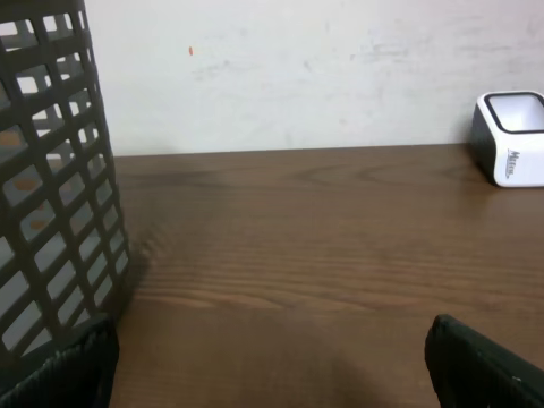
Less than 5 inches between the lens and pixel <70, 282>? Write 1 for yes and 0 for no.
0
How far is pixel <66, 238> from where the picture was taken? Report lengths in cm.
Around 22.7 centimetres.
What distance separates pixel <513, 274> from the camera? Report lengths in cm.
Around 33.2 centimetres.
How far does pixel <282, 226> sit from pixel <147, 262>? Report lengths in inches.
Around 6.0 inches.
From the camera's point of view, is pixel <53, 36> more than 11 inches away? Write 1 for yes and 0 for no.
0
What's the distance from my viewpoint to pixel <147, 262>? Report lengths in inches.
Around 15.2 inches.
